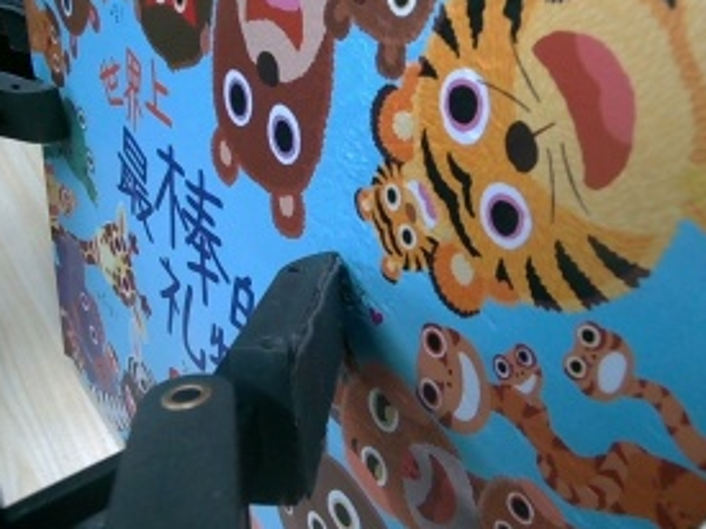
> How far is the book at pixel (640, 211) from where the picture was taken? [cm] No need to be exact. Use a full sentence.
From where the picture was taken, the book at pixel (640, 211) is about 6 centimetres away.
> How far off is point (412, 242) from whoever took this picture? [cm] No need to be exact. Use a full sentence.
Point (412, 242) is at a depth of 9 centimetres.
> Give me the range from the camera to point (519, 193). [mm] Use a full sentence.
Looking through the camera, point (519, 193) is about 69 millimetres away.
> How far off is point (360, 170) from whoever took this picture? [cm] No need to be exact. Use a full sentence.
In this image, the depth of point (360, 170) is roughly 9 centimetres.
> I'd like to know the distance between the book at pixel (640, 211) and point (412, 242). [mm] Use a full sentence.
The segment joining the book at pixel (640, 211) and point (412, 242) has a length of 35 millimetres.
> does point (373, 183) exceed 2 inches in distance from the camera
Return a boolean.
True
